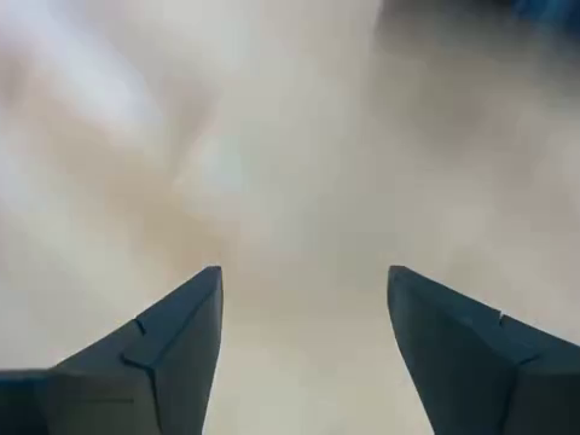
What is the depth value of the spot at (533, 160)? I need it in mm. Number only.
183
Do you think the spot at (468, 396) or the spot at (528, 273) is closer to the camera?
spot at (468, 396)
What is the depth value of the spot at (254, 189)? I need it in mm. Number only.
195
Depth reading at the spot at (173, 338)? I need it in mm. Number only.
65
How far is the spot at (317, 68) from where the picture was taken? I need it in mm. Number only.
195
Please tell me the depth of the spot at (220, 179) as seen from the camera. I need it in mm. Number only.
197
